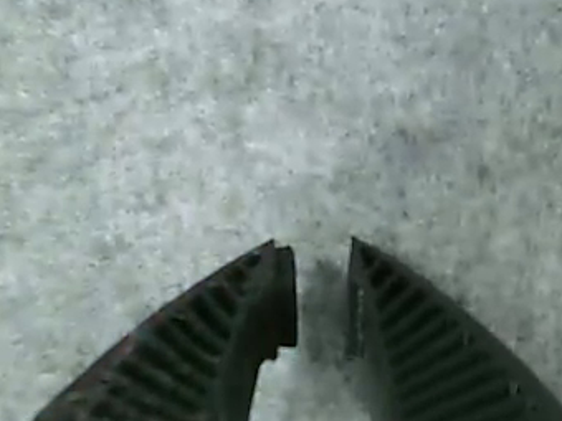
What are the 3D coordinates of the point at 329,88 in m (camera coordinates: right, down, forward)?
(0.010, -0.024, 0.146)

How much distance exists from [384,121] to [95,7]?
6.4 centimetres

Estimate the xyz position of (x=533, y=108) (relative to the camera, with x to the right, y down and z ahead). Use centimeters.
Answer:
(4.8, -1.9, 13.8)

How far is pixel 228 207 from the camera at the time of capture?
150 mm

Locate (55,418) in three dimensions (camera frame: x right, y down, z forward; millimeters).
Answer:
(-27, 25, 96)

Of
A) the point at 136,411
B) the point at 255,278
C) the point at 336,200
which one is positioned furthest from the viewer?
the point at 336,200

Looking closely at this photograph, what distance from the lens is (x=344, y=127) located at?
0.145 m

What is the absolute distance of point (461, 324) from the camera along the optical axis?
0.109m

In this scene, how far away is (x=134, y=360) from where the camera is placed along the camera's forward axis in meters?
0.104

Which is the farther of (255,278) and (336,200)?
(336,200)

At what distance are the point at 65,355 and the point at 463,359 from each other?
8.7cm

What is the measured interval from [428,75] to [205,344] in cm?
6.9

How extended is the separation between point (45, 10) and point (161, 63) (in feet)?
0.090

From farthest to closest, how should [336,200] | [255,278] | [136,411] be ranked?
1. [336,200]
2. [255,278]
3. [136,411]

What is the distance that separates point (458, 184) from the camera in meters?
0.141

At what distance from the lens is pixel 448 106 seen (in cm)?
14.1

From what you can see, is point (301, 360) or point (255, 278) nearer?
point (255, 278)

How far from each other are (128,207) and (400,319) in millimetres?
67

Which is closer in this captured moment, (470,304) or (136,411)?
(136,411)

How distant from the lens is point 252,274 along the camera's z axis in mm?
123

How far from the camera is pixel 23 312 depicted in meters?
0.158

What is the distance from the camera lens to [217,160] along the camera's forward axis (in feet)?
0.494
